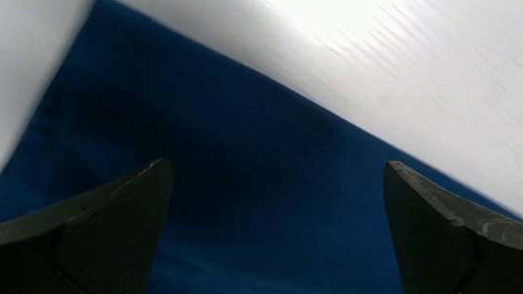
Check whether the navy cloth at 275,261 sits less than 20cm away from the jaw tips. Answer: Yes.
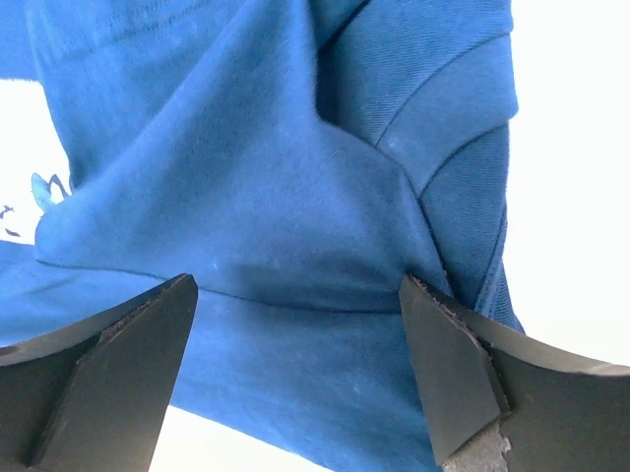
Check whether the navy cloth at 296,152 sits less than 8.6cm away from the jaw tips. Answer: Yes.
